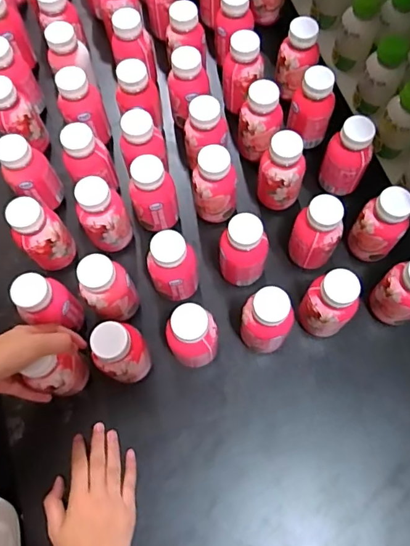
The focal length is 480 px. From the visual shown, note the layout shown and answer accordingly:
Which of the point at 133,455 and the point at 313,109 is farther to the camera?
the point at 313,109

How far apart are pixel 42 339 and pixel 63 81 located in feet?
1.166

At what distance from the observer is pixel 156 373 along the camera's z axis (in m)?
0.608

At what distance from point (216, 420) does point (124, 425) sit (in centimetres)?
11.4

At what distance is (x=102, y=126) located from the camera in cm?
69.0

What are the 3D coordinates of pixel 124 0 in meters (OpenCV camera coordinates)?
(-0.122, -0.415, 0.718)

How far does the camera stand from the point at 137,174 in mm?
575

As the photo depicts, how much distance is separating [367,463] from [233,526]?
0.173 meters

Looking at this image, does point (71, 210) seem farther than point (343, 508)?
Yes

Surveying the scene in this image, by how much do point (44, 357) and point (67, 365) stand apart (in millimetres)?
36

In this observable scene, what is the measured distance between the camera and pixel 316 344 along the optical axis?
630 mm

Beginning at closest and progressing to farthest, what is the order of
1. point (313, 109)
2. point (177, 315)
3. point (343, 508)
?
point (177, 315) < point (343, 508) < point (313, 109)

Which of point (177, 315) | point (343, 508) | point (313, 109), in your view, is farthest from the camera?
point (313, 109)

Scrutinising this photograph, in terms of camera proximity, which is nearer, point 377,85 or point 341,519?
point 341,519

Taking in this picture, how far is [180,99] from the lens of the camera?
66.9 cm

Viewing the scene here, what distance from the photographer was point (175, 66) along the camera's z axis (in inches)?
25.12

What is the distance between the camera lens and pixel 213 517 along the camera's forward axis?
1.831 ft

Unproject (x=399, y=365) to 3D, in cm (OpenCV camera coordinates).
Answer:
(25.4, 12.1, 61.5)

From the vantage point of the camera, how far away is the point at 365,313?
646 millimetres

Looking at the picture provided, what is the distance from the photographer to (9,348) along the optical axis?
0.464m

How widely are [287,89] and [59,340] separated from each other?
508 mm

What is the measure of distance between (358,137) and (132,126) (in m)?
0.285

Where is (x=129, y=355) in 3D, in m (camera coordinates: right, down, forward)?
(-0.082, 0.089, 0.518)
